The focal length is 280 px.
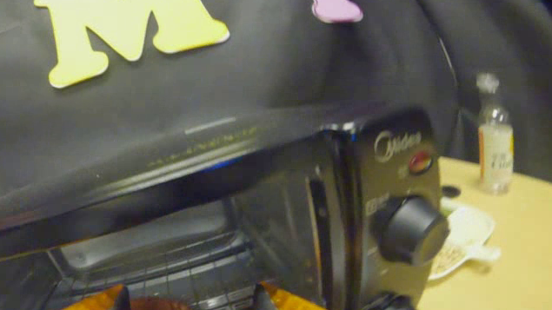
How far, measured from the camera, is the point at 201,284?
219 mm

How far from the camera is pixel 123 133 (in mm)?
408

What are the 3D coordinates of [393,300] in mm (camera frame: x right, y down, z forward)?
(71, 85, 122)

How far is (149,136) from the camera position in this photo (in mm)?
427

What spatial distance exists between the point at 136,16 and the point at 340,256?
539mm

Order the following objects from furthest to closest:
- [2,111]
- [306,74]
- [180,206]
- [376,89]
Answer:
[376,89]
[306,74]
[2,111]
[180,206]

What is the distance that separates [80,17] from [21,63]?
0.15 metres

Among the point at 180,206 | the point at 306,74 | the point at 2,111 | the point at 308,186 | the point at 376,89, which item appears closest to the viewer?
the point at 180,206

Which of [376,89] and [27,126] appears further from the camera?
[376,89]

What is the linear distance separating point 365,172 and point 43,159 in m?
0.48

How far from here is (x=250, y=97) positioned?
0.50 metres

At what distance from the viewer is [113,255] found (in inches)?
10.28

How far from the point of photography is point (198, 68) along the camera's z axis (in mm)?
463

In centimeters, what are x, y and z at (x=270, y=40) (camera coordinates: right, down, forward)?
(0.5, -26.2, 51.8)

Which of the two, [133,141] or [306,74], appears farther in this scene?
[306,74]

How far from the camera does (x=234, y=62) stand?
0.49 metres

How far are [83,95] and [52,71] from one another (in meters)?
0.09

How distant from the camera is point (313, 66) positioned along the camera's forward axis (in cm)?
55.7

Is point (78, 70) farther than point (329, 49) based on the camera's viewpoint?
No

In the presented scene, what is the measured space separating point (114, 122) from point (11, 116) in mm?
198

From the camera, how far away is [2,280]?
0.13 meters

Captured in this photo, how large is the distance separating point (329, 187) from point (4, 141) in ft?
1.68

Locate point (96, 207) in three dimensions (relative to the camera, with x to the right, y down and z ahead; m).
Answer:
(-0.054, 0.018, 0.070)
